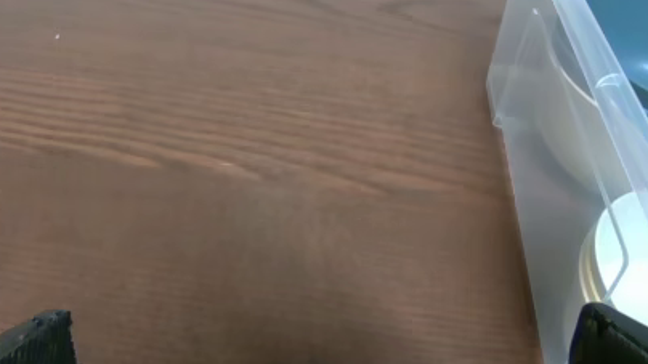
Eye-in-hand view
Along the viewing axis, the point at <222, 156> lies beyond the point at <130, 262> by 6.2 cm.
The 3D distance between the point at <16, 105> and the point at <222, 156> comes to 14.6 cm.
The distance from the camera to the point at <486, 117> comes out to 39.4 cm.
The depth gap between the point at <32, 228> and the farther point at <270, 61> is 13.8 cm.
The camera is separated from the point at <251, 196> by 30.9 cm.
